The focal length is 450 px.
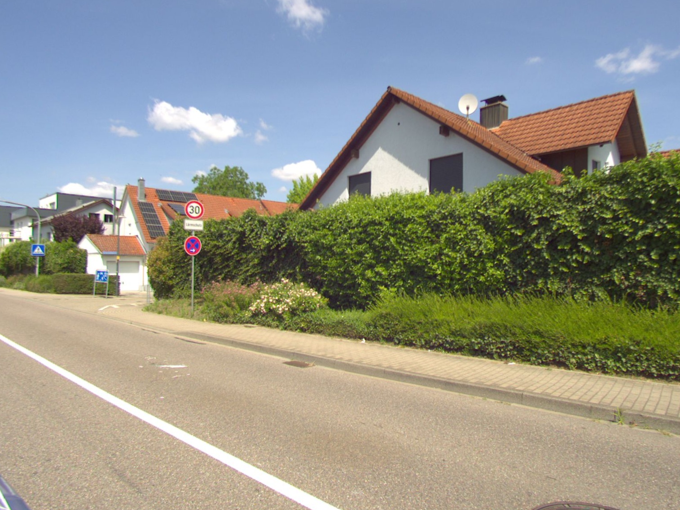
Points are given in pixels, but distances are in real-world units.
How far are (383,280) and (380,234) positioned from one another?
3.27 ft

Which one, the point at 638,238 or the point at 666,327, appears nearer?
the point at 666,327

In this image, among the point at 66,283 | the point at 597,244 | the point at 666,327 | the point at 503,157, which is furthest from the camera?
the point at 66,283

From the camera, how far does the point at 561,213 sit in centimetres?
763

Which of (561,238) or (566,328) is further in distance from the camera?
(561,238)

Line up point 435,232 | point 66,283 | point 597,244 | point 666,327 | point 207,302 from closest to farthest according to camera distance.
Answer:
point 666,327
point 597,244
point 435,232
point 207,302
point 66,283

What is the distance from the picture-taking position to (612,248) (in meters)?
7.30

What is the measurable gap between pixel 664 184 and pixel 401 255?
15.7 feet

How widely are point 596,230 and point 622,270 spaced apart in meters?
0.72

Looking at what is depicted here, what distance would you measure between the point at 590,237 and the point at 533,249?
3.06ft

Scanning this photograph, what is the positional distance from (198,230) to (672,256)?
12316mm

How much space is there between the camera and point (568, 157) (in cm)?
1519

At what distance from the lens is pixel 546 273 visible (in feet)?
26.0

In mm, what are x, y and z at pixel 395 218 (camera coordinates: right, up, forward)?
(1213, 774, 9708)

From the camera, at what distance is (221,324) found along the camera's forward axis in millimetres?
12651

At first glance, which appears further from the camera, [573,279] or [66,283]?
[66,283]

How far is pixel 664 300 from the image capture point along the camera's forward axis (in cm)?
677

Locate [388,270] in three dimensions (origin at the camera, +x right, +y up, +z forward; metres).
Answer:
(1.08, -0.33, 9.90)

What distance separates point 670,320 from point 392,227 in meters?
5.19

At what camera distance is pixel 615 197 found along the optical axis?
23.6 feet

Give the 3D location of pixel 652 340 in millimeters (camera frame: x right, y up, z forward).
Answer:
(4166, -1106, 5902)

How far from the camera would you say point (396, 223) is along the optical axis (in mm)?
9744

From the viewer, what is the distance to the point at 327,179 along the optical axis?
19446mm
